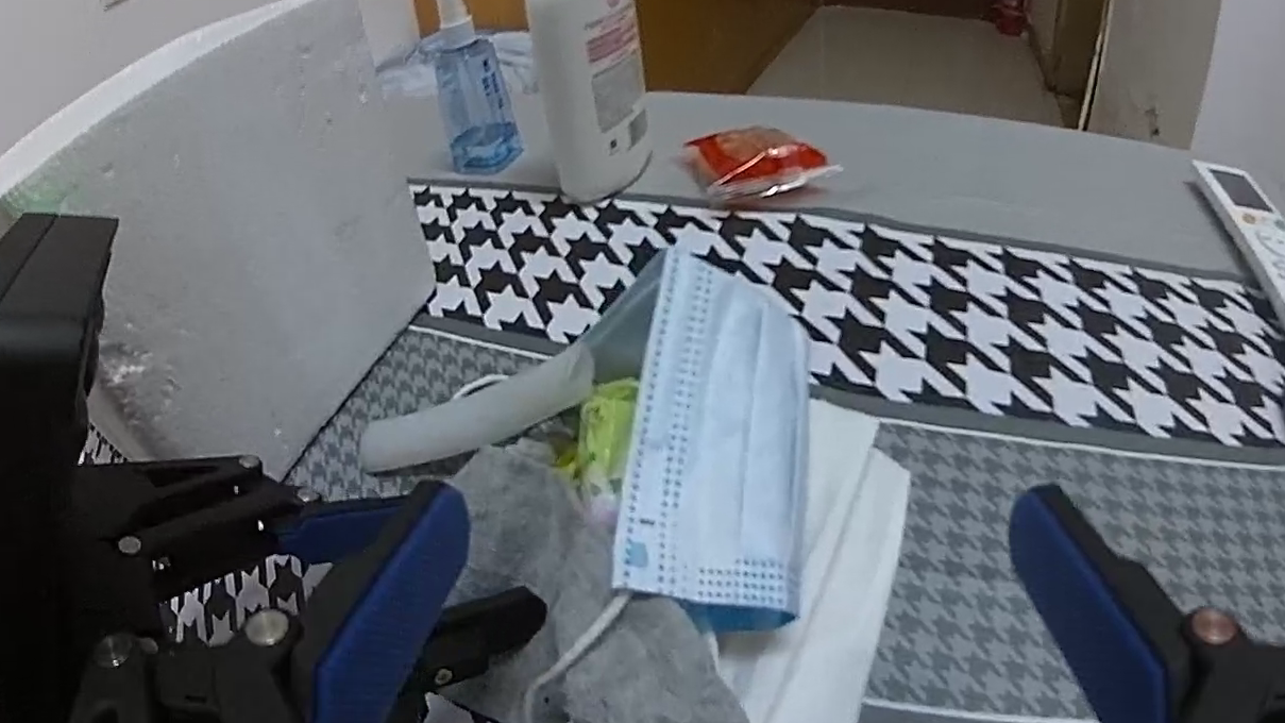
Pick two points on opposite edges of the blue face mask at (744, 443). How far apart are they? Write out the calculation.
True size ≈ 4.3 cm
Opposite edges: (634, 436), (806, 448)
Size in pixels = √((806 - 634)² + (448 - 436)²) = 172 px
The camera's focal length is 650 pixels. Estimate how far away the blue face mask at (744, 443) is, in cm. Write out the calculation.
Depth = focal length · true size / size in pixels = 650 · 4.3 / 172 = 16.2 cm
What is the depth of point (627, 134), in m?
0.366
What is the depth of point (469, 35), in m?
0.370
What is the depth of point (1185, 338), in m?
0.252
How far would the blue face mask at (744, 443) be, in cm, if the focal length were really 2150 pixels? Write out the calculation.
Depth = focal length · true size / size in pixels = 2150 · 4.3 / 172 = 53.8 cm
